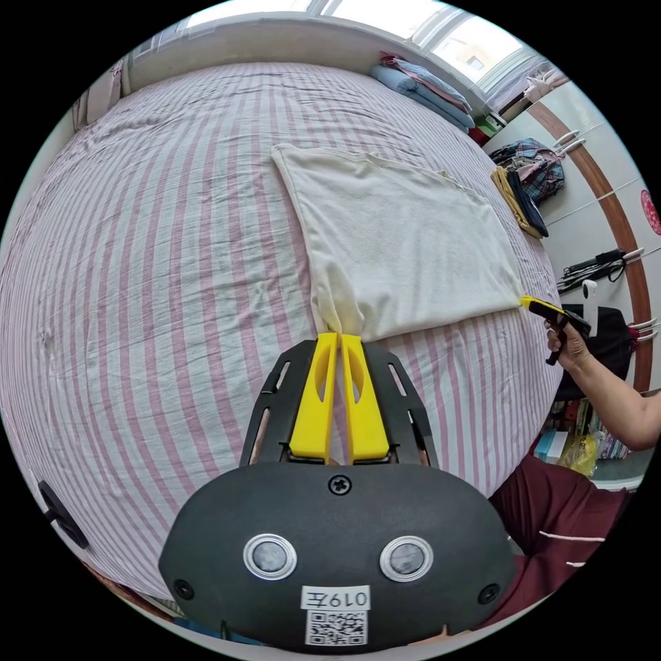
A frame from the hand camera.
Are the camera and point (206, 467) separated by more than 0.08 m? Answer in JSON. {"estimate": true}
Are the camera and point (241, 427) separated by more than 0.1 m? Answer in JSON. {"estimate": true}
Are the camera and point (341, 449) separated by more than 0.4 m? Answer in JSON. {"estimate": false}
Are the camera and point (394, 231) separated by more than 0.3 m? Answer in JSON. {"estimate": false}
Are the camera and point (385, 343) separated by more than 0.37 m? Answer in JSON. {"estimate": false}
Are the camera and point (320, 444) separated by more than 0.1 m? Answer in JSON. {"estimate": false}
